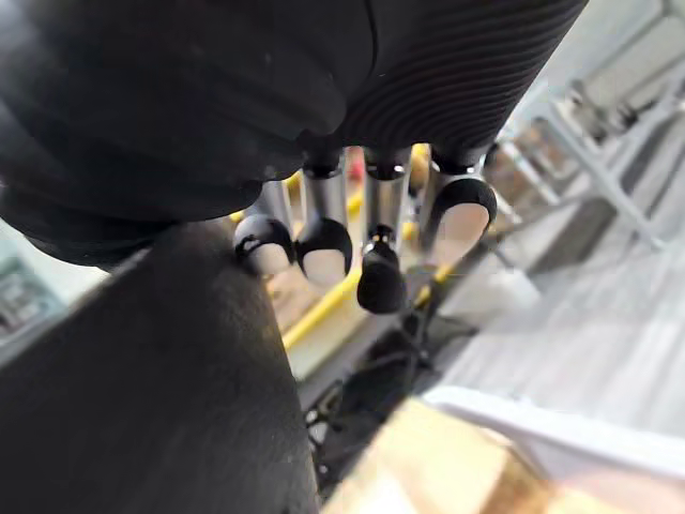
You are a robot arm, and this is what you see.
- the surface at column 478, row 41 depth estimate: 6 centimeters
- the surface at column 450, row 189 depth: 10 centimeters
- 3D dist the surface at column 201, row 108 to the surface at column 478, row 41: 5 centimeters
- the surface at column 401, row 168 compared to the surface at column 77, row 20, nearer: the surface at column 77, row 20
